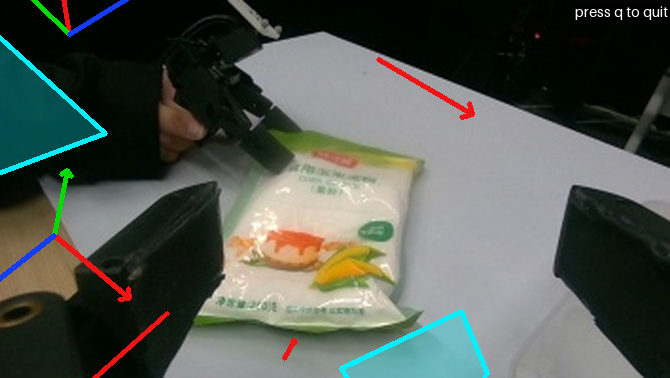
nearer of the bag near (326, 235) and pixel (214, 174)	the bag near (326, 235)
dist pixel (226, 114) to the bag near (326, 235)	122 mm
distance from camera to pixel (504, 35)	1736 mm
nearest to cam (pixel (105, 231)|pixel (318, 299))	pixel (318, 299)
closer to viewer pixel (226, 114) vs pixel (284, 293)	pixel (284, 293)
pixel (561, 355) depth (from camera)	242 mm
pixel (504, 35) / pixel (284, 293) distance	1813 mm
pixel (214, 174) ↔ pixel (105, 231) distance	104 mm
